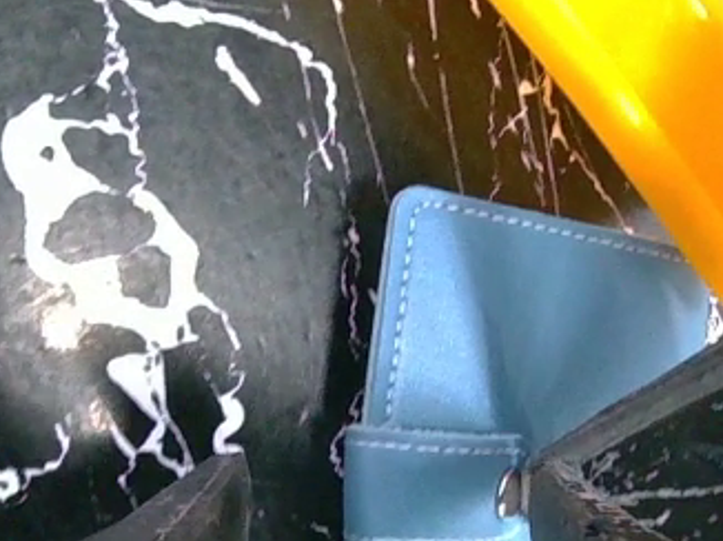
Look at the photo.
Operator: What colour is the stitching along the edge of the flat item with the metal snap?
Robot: The stitching is white.
Operator: Is the surface at column 429, row 78 or the orange tray at column 613, row 27 the nearer one? Reply in plain English.
Robot: The orange tray at column 613, row 27 is in front.
Operator: Now find how far the surface at column 69, row 313 is from the surface at column 429, row 78. Reply in plain English.
Robot: It's about 80 millimetres.
Operator: Give the depth of the surface at column 69, row 313 relative to the camera. Reply in plain English.
Robot: The depth is 140 millimetres.
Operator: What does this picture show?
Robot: A blue stitched item with a metal snap, like a wallet or card holder, lies on a black surface with white marble-like veins, with a yellow-orange object at the top right and dark gripper fingers at the bottom.
Operator: Work out how far the orange tray at column 613, row 27 is from the surface at column 140, row 80. Reply in plain English.
Robot: My estimate is 78 millimetres.
